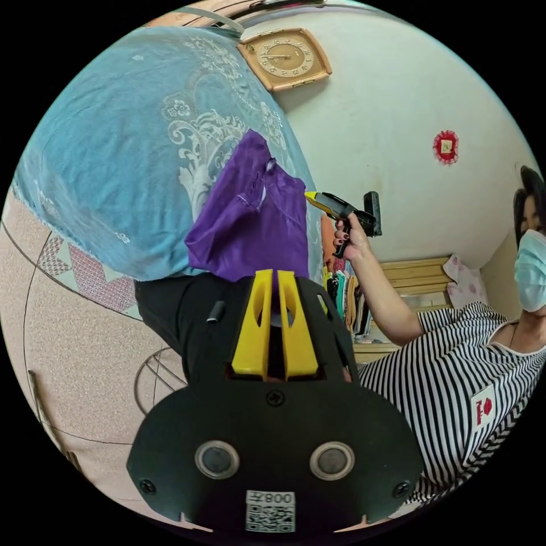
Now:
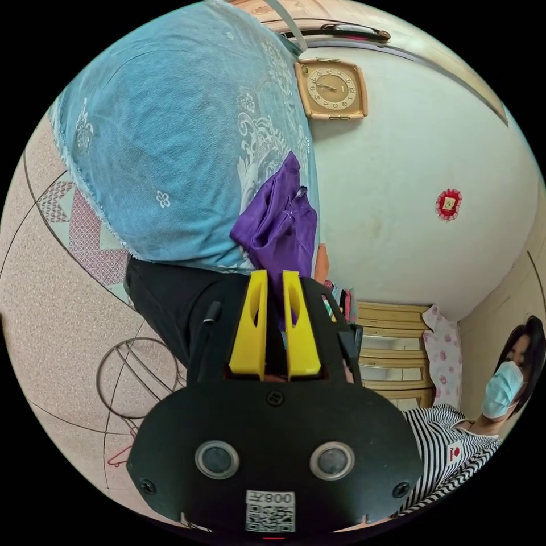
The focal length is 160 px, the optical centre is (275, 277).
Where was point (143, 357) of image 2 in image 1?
[173, 365]
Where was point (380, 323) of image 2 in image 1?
[401, 283]
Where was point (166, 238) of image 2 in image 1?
[144, 264]
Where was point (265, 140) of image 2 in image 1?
[213, 134]
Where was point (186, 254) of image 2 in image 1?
[164, 272]
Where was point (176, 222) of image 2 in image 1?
[141, 252]
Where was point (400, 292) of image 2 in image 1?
[417, 247]
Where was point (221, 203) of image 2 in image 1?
[170, 222]
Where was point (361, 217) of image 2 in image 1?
[358, 177]
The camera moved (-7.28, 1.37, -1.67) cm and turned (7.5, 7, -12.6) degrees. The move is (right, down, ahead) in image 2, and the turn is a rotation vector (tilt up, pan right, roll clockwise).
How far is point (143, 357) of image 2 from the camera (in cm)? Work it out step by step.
Match in image 1: (173, 365)
Lens distortion: too large to triangulate
Depth ≈ 53.9 cm
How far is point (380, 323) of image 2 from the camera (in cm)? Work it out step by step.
Match in image 1: (401, 283)
Lens distortion: too large to triangulate
Depth ≈ 175.0 cm
